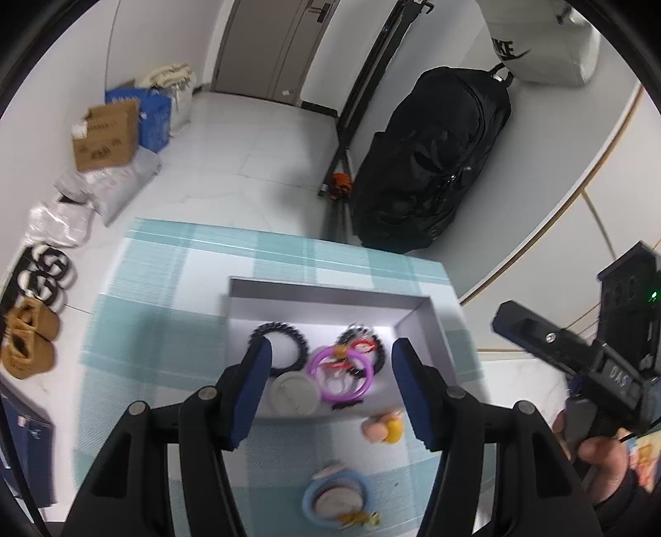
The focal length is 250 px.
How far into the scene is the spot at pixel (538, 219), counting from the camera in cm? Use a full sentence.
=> From the viewpoint of this photo, the spot at pixel (538, 219) is 28.6 centimetres away.
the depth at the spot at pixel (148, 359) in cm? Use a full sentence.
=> The distance between the lens and the spot at pixel (148, 359) is 16.3 centimetres.
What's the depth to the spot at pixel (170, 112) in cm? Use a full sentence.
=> From the viewpoint of this photo, the spot at pixel (170, 112) is 85.3 centimetres away.
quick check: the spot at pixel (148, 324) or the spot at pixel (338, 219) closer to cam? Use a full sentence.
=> Between the spot at pixel (148, 324) and the spot at pixel (338, 219), the one closer to the camera is the spot at pixel (148, 324).
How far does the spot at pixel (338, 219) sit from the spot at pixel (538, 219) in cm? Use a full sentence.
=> Measured point to point, the spot at pixel (538, 219) and the spot at pixel (338, 219) are 84.1 centimetres apart.
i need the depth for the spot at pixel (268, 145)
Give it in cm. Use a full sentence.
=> The spot at pixel (268, 145) lies at roughly 127.5 centimetres from the camera.
